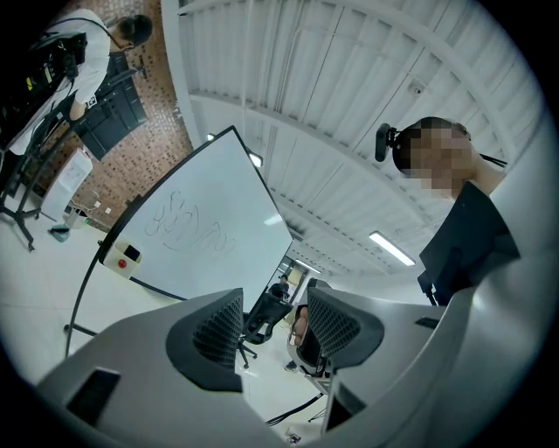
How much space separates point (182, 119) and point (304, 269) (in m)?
5.971

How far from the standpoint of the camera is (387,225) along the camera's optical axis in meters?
1.964

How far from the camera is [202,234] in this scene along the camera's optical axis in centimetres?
62.4

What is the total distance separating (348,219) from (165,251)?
9.072 ft

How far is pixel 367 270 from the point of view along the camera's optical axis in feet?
11.682

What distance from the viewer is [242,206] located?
79.8 centimetres

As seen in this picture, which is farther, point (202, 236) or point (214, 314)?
point (202, 236)

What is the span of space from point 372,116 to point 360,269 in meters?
4.281

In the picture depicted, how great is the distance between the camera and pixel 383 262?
2.847 meters

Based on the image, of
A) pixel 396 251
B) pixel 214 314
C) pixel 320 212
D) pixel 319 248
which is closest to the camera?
pixel 214 314

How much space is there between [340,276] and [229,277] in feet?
17.251

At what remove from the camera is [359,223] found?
236.3cm

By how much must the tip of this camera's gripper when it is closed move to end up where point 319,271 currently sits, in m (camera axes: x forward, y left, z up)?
(5.123, -1.807, -2.142)

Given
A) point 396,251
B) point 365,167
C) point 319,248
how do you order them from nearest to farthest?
point 365,167, point 396,251, point 319,248

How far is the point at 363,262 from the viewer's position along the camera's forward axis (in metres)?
3.281

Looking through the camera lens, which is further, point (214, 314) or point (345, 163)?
point (345, 163)

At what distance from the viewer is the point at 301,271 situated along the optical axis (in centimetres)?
519.3

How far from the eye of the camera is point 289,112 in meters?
1.429

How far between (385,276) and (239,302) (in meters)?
4.529

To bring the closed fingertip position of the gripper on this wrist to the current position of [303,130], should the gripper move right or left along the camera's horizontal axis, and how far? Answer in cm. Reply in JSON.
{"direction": "right", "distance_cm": 32.2}

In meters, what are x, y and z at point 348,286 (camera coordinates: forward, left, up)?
(4.085, -2.599, -2.390)

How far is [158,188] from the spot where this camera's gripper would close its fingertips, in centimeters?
60.8

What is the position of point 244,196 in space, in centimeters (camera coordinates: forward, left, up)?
(79.1, 19.9, 14.5)

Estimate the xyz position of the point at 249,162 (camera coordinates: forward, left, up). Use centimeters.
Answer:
(76.4, 16.7, 35.5)

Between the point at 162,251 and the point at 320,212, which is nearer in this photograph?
the point at 162,251

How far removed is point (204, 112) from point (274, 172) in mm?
1830

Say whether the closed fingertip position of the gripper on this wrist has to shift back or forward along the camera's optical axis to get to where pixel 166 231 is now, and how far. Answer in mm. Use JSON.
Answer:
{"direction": "forward", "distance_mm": 370}
